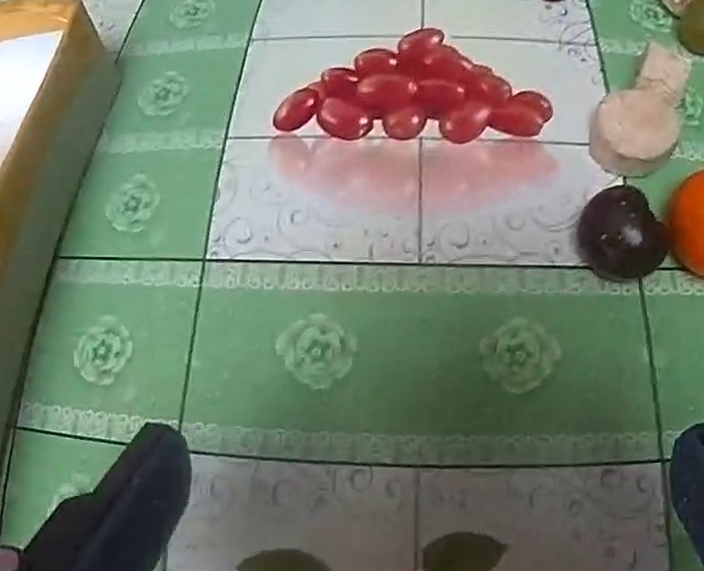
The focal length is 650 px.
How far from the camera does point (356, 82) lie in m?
0.22

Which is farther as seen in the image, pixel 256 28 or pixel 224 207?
pixel 256 28

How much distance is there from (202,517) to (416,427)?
0.208ft

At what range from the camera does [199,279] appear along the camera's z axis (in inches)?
7.69

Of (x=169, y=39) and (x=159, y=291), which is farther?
(x=169, y=39)

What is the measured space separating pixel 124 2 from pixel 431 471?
235 mm

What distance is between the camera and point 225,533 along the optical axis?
16.2cm

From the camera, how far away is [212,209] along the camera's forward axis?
0.674ft

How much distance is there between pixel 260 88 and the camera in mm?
225

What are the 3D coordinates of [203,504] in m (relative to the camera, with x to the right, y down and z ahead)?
(-0.041, 0.059, 0.166)

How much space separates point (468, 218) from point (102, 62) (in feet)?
0.48

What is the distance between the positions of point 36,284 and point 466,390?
13.6cm

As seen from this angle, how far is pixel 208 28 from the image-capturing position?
0.797 ft

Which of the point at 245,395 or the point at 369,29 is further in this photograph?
the point at 369,29

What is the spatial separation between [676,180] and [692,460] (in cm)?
12.8

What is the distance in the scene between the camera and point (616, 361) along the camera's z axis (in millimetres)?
171

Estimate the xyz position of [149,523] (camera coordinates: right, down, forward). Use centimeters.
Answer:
(-3.3, 3.9, 9.7)

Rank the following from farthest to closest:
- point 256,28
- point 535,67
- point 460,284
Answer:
1. point 256,28
2. point 535,67
3. point 460,284

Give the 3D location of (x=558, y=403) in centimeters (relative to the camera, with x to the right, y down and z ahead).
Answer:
(5.6, 3.3, 16.8)

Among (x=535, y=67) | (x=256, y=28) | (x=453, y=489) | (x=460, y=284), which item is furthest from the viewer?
(x=256, y=28)

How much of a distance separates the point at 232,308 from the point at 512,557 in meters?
0.11

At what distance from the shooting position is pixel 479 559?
15.2cm

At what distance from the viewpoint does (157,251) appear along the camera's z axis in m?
0.20
